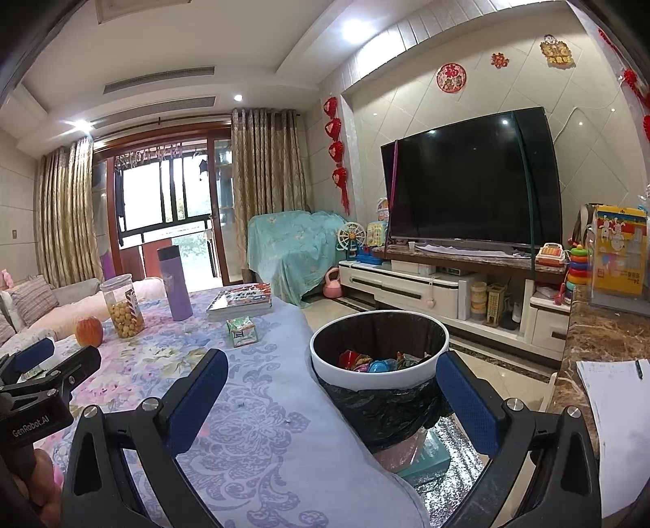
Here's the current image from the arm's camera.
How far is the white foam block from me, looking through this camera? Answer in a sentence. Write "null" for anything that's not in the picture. null
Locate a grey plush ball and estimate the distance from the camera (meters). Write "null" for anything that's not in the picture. null
Between the surface at (196, 184) and the TV cabinet at (427, 288), what's the distance? Tell me briefly. Write "null" for anything that's not in the picture. Approximately 3.580 metres.
ok so the white bin and the surface at (468, 258), which one is further away from the camera in this shot
Answer in a sentence. Write "null" for anything that's not in the picture. The surface at (468, 258) is more distant.
